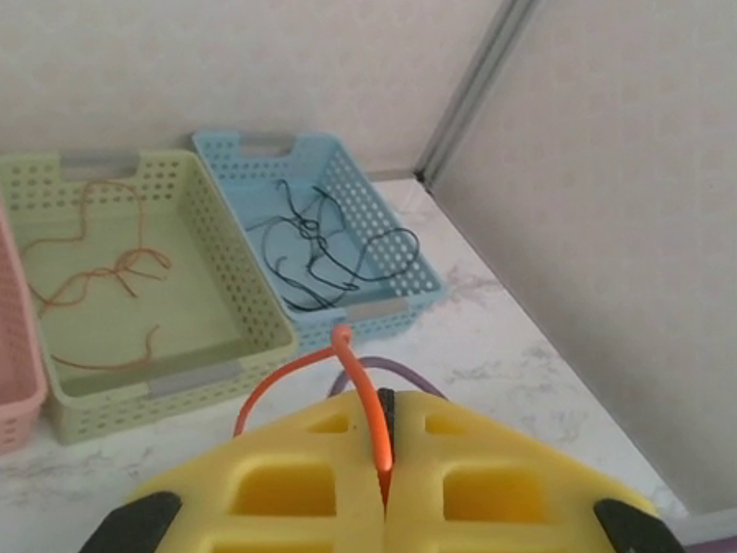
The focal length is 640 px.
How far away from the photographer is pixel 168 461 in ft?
1.860

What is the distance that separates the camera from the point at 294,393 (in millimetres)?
663

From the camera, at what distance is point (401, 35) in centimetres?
82.4

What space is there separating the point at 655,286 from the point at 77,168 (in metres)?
0.702

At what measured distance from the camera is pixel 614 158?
829 millimetres

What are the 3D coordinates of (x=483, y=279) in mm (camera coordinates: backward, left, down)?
(-918, -165, 4)

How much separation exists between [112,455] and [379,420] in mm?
534

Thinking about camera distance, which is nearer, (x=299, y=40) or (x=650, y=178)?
(x=299, y=40)

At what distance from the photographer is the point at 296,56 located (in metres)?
0.759

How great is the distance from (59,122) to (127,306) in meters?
0.206

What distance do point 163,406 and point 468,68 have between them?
0.665 metres

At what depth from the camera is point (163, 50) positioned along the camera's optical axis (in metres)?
0.657

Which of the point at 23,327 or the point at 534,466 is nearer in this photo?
the point at 534,466

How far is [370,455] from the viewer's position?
3.11 inches

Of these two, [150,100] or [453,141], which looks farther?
[453,141]

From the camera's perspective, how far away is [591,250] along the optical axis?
0.881 metres

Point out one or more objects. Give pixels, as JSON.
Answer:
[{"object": "orange cable", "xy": [379, 424]}]

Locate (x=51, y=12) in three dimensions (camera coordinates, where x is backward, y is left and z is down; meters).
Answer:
(-0.568, 0.288, -0.240)
